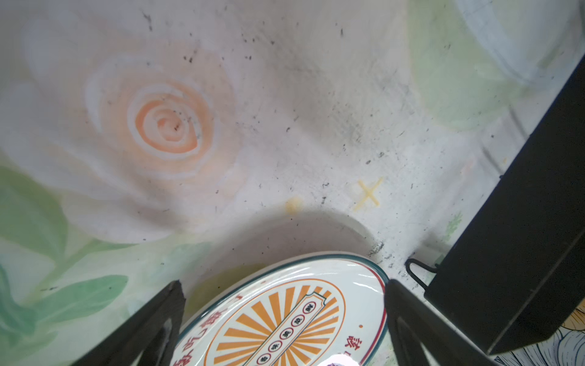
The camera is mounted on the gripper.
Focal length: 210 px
Check the distance from my fingertips to the plate near x=285, y=319.
Answer: 0.080 m
